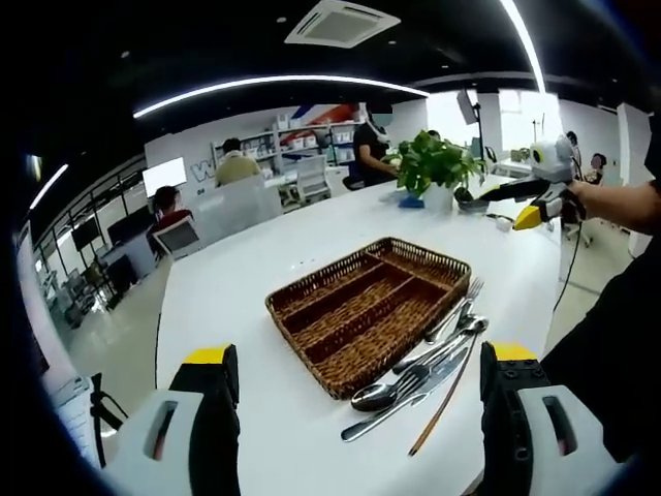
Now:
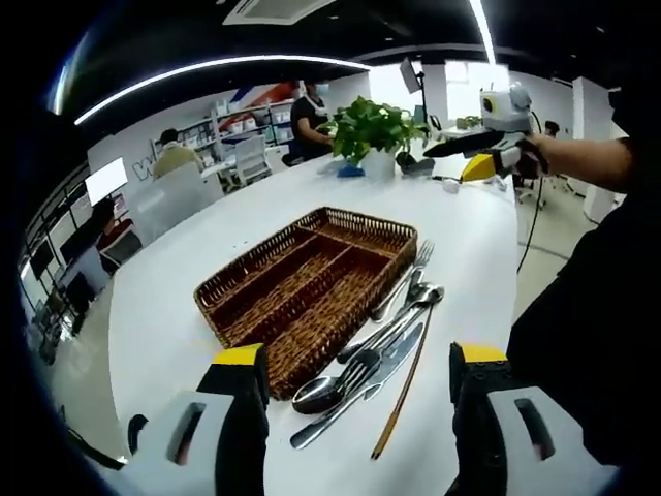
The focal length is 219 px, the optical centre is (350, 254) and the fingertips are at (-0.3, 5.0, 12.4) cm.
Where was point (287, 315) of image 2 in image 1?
[354, 330]
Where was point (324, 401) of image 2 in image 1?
[378, 403]
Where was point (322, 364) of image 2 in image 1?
[380, 373]
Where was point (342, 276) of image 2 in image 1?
[403, 301]
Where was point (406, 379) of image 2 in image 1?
[448, 391]
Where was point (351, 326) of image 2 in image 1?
[409, 344]
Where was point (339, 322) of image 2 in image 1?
[400, 340]
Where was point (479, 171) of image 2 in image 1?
[528, 221]
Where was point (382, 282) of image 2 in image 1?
[438, 310]
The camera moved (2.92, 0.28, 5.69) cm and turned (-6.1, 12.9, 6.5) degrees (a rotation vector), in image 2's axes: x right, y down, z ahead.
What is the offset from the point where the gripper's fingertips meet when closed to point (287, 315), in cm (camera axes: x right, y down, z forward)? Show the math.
Same point in image 1: (354, 330)
Lens distortion: too large to triangulate
Estimated depth ≈ 29.3 cm
Right of the camera ≈ -9.0 cm
Down from the camera ≈ 8.8 cm
Offset = (right, down, depth) - fingertips = (-9.0, 8.8, 29.3) - (-0.3, 5.0, 12.4) = (-8.7, 3.8, 16.9) cm
Would closing now pinch that exact spot? no
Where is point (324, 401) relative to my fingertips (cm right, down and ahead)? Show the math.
Same point in image 1: (378, 403)
Lens distortion: too large to triangulate
Estimated depth ≈ 19.4 cm
Right of the camera ≈ -2.8 cm
Down from the camera ≈ 15.8 cm
Offset = (right, down, depth) - fingertips = (-2.8, 15.8, 19.4) - (-0.3, 5.0, 12.4) = (-2.5, 10.8, 7.0) cm
Would closing now pinch that exact spot? no
